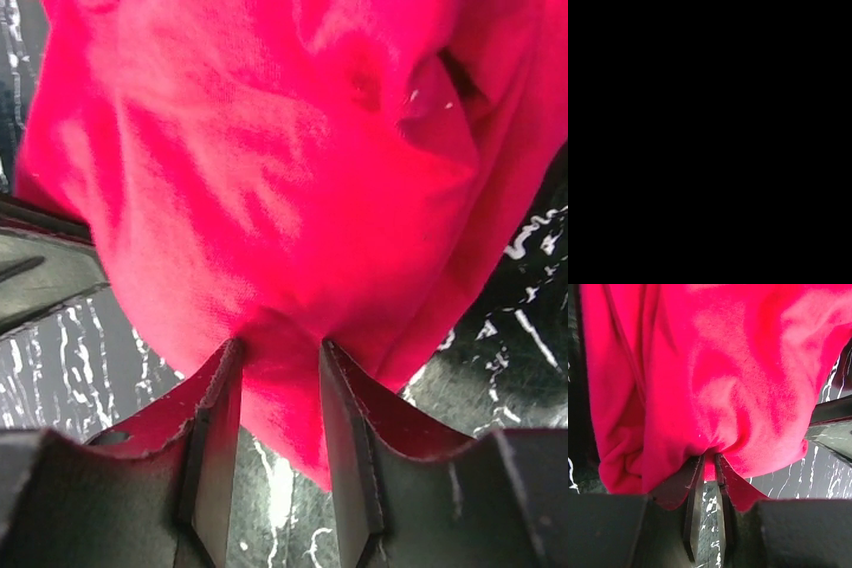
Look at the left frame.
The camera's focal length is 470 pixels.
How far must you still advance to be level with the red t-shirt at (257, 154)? Looks like 2.4 cm.
